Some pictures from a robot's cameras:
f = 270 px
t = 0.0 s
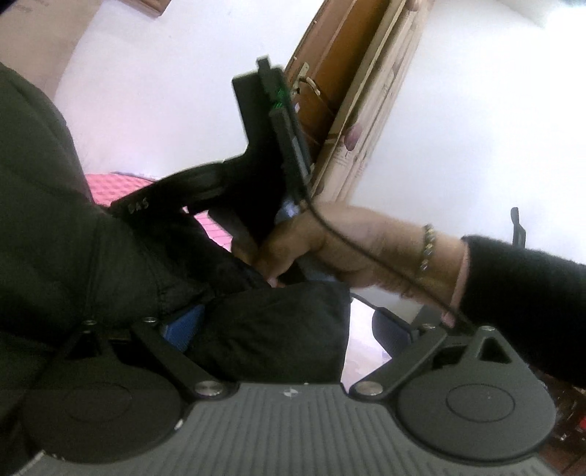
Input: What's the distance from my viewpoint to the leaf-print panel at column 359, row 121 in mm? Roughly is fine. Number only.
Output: 1120
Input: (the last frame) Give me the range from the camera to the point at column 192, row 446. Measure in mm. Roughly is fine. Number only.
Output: 40
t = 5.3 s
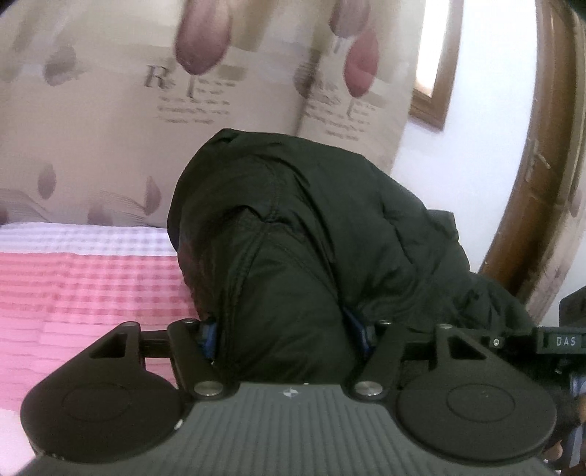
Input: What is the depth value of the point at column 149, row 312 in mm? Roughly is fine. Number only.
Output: 311
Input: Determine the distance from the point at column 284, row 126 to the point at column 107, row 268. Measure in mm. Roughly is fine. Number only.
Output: 383
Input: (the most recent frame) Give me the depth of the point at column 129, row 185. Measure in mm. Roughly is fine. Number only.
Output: 434
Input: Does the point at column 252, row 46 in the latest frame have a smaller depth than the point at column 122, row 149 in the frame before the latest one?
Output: Yes.
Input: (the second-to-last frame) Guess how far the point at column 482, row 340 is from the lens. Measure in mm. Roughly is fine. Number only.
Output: 73
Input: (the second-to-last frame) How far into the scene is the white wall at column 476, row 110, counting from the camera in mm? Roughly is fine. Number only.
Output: 1205
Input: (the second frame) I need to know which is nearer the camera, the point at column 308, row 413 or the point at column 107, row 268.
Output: point at column 308, row 413
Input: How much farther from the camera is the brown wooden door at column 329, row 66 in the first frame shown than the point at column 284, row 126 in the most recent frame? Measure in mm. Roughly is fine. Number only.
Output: 492
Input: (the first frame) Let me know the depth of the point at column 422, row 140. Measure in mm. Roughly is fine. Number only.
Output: 1357
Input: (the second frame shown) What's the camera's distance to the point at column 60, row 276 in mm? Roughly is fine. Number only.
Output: 288
